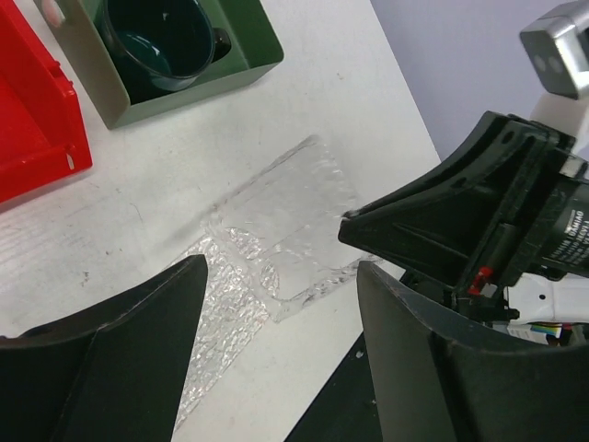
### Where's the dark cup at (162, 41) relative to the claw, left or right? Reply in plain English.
In the photo, the dark cup at (162, 41) is found to the left of the gripper.

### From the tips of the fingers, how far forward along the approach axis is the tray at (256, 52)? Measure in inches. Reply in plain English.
For the fingertips to be even with the tray at (256, 52), the arm must advance 13.3in.

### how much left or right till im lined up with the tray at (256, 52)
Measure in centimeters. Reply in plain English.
Lining my fingers up with the tray at (256, 52) takes a sideways move of 4.2cm to the left.

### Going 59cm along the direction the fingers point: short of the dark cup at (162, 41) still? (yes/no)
No

